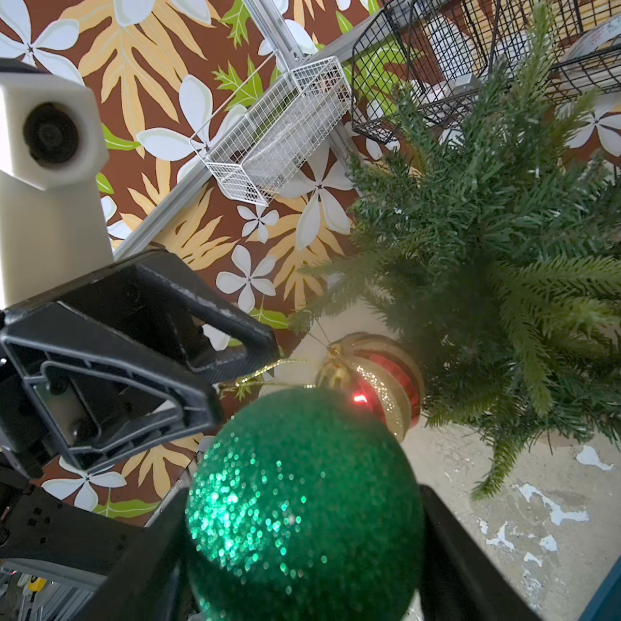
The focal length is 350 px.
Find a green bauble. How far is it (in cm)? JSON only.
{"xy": [305, 512], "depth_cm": 6.7}
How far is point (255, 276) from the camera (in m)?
0.809
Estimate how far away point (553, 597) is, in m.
0.337
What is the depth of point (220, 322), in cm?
15.0
